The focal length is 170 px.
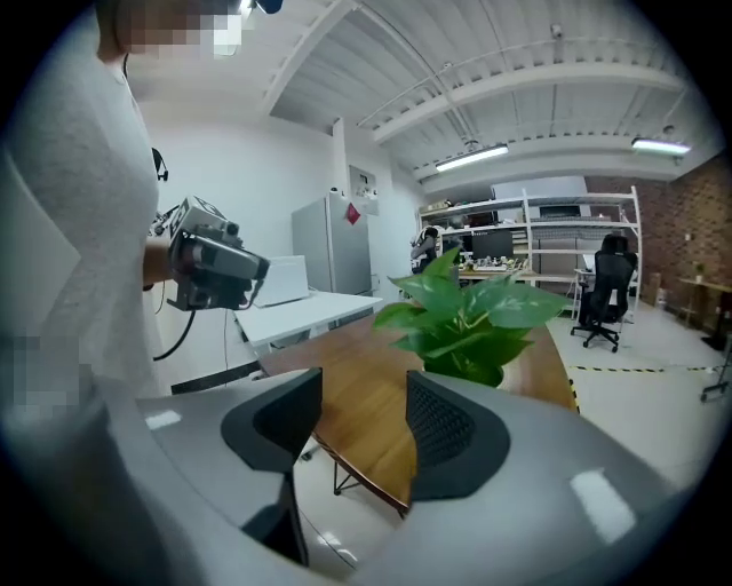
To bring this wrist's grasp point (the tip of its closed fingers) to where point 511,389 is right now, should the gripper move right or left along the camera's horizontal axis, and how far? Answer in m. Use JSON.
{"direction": "right", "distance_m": 0.264}

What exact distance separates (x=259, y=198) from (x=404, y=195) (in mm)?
2621

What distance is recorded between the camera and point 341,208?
4.336 ft

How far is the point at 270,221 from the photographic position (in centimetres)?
149.8

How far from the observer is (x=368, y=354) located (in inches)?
15.48

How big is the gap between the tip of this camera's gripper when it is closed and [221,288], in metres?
0.210

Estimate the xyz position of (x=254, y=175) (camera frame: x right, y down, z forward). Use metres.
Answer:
(-1.045, -1.103, 1.329)

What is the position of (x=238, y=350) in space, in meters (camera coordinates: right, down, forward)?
(-1.119, 0.543, 1.317)

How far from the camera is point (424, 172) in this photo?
10.428ft

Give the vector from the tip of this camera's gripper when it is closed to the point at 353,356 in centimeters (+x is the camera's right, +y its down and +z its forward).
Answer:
(-1.4, 10.0, 27.8)

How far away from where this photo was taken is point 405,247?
3.092m

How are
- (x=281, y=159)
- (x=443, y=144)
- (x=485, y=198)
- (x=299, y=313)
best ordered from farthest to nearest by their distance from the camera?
(x=485, y=198)
(x=443, y=144)
(x=281, y=159)
(x=299, y=313)

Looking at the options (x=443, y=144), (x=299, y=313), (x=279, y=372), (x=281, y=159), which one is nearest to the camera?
(x=279, y=372)

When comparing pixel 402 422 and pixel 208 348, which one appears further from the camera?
pixel 208 348

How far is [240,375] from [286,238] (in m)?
1.396

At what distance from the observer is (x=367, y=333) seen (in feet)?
1.678

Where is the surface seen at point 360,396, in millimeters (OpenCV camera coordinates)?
(-4, 173, 257)

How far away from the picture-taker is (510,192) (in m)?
3.015

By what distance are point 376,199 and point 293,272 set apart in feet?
5.941

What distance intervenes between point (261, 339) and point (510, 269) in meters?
2.611

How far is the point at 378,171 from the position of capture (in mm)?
2208

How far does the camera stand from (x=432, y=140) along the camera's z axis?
2218mm

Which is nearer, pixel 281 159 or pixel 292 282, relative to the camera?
pixel 292 282

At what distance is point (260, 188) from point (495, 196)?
4.767 m

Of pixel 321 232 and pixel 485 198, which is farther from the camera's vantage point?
pixel 485 198

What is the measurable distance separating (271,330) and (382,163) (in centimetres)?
276.9

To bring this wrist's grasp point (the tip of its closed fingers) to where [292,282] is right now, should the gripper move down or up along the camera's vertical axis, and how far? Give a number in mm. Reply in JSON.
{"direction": "up", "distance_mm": 99}
